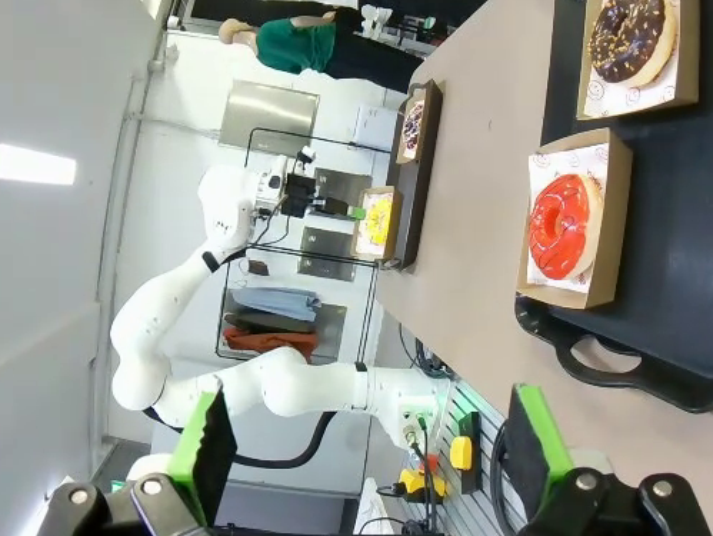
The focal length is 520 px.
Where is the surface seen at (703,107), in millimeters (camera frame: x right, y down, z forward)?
(243, -111, 294)

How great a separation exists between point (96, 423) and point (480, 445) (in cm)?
417.1

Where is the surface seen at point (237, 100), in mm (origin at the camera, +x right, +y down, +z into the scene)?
(-1006, -1408, 4155)

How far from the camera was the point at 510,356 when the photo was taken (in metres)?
0.550

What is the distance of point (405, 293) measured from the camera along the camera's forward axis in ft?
3.306

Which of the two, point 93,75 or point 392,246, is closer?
point 392,246

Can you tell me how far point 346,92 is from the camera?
4219 millimetres

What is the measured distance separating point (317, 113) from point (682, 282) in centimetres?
417.2

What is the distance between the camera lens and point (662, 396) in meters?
0.281

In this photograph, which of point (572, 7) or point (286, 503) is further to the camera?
point (286, 503)

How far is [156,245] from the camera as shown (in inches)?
165.23

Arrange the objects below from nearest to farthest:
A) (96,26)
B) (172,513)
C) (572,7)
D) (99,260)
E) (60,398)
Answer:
1. (172,513)
2. (572,7)
3. (96,26)
4. (60,398)
5. (99,260)

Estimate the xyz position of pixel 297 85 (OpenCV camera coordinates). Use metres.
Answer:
(-0.499, -1.546, 4.191)

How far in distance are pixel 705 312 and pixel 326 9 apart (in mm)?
3257

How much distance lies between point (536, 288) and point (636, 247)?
109mm

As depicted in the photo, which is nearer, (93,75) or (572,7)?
(572,7)

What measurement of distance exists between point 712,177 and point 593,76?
0.495 ft

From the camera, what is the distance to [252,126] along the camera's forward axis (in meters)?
4.191

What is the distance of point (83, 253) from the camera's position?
11.386 feet

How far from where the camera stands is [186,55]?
13.361ft

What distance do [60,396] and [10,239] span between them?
4.613 ft

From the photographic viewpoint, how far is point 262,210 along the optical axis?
1.061 metres

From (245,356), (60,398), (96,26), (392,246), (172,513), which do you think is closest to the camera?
(172,513)
